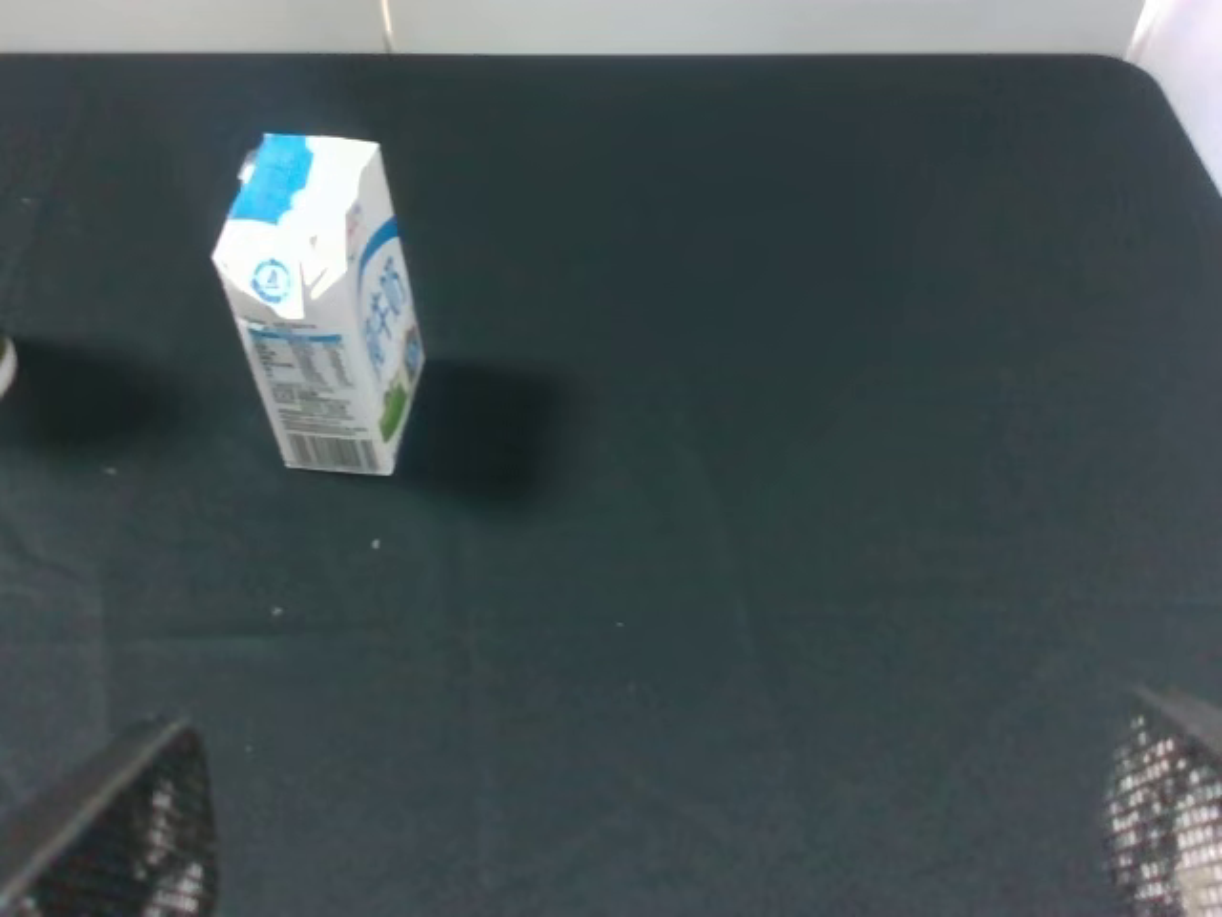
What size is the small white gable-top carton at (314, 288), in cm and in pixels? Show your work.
True span ~ 12.5 cm
Edges: (283, 135), (352, 470)
Span in the image = sqrt((352 - 283)**2 + (470 - 135)**2) = 342 px
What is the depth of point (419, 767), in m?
0.380
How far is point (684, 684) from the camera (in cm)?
40.1
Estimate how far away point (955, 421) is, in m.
0.482
